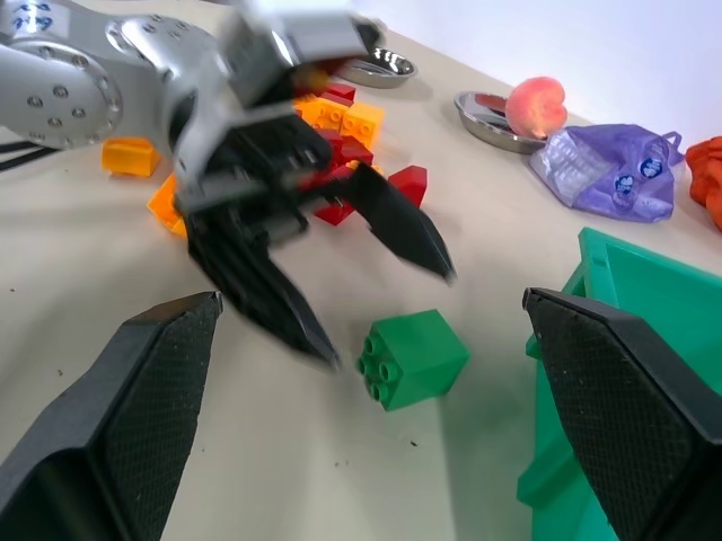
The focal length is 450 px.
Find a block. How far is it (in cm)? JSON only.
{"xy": [412, 358], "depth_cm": 20.6}
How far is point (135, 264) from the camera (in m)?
0.252
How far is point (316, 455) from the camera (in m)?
0.201
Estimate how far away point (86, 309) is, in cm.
22.2
